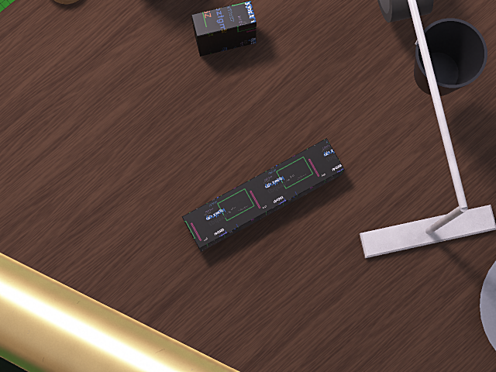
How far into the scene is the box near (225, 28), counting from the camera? From the look of it, the box near (225, 28) is 126 centimeters from the camera.
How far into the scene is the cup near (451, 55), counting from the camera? The range from the camera to the cup near (451, 55) is 122 centimeters.
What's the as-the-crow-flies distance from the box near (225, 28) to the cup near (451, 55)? The 3D distance between the box near (225, 28) and the cup near (451, 55) comes to 26 centimeters.
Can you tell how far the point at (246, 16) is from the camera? From where the picture was taken, the point at (246, 16) is about 126 centimeters away.
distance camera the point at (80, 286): The camera is separated from the point at (80, 286) by 130 centimeters.
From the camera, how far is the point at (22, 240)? The point at (22, 240) appears at a camera distance of 131 centimeters.
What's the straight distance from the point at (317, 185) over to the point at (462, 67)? The distance separating the point at (317, 185) and the point at (462, 67) is roughly 22 centimeters.
